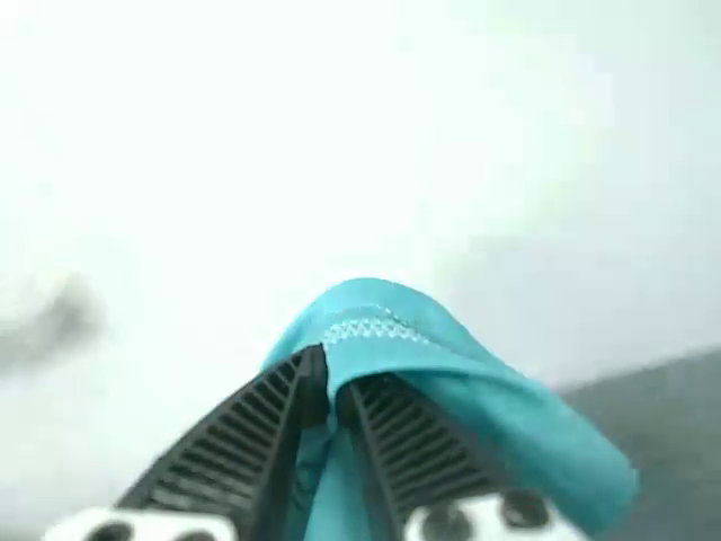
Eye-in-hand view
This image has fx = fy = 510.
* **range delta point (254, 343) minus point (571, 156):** 10.1 centimetres
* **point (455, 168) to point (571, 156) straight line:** 8.6 centimetres
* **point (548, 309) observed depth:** 45.8 centimetres
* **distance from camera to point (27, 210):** 41.3 centimetres
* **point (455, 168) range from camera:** 38.9 centimetres
